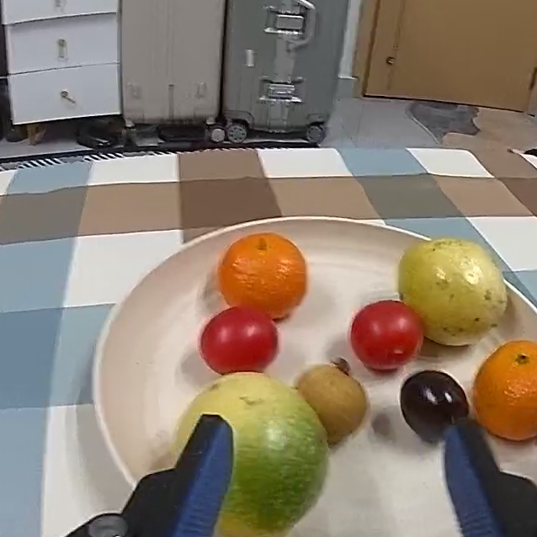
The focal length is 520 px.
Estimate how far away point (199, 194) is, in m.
0.40
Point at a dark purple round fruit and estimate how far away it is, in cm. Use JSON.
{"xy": [433, 403], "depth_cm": 21.8}
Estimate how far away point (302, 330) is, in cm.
28.6
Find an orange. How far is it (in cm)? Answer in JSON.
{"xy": [260, 270], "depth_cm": 26.8}
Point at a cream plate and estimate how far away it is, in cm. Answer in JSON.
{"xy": [382, 532], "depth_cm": 20.1}
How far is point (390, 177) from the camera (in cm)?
45.7
